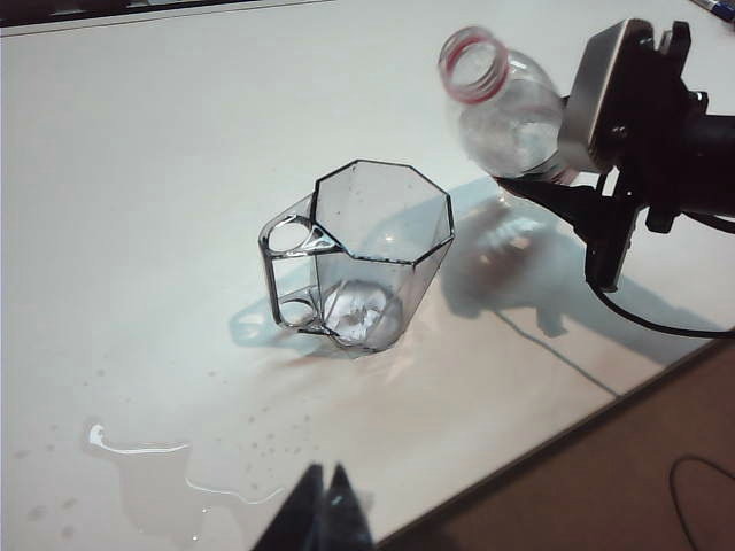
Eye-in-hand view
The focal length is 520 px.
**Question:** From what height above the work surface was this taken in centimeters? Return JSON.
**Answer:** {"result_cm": 29.7}

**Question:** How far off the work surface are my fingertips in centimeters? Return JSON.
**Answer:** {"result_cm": 19.9}

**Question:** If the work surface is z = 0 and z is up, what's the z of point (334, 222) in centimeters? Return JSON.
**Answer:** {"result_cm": 7.7}

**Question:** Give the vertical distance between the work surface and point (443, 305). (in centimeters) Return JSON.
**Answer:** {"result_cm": 0.0}

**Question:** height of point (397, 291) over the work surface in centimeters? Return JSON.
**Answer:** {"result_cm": 7.0}

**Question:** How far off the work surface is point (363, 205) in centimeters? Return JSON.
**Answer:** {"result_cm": 7.8}

